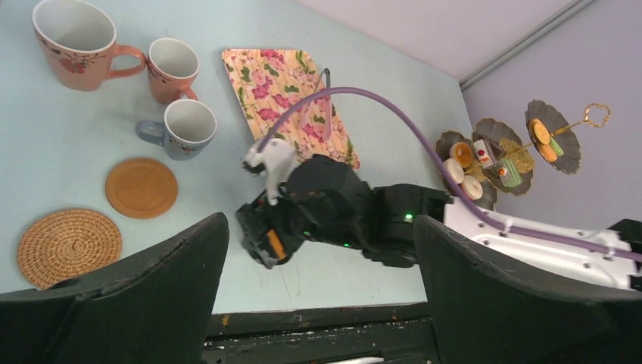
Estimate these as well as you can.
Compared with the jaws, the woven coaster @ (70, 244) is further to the left in the image.
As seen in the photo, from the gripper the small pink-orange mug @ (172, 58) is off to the left.
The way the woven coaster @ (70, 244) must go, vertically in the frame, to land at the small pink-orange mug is up.
